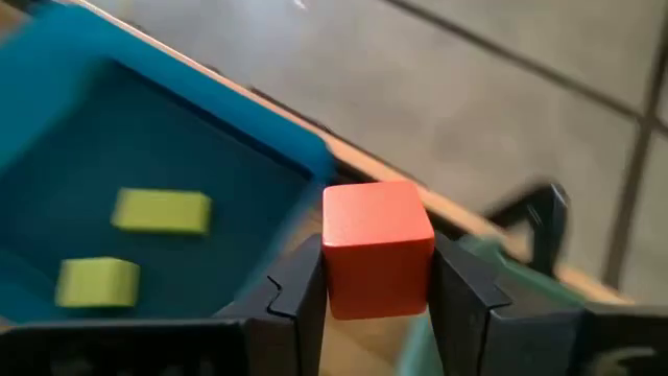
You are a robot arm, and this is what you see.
I'm wondering whether the orange-red cube at (375, 252) is less wide than 1.2 centimeters.
no
camera to the orange-red cube at (375, 252) distance pls
8.7 centimeters
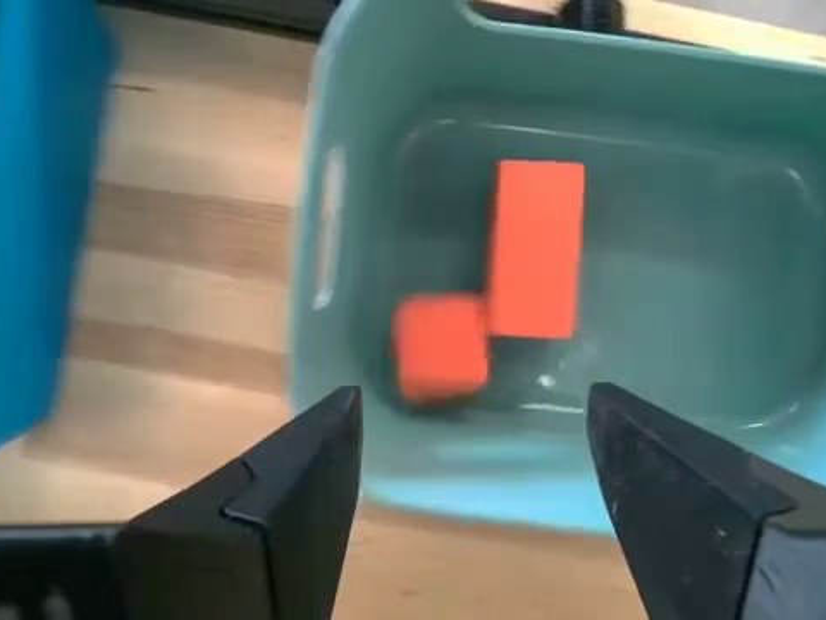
camera to the orange bar at (536, 245) distance pls
19.4 centimeters
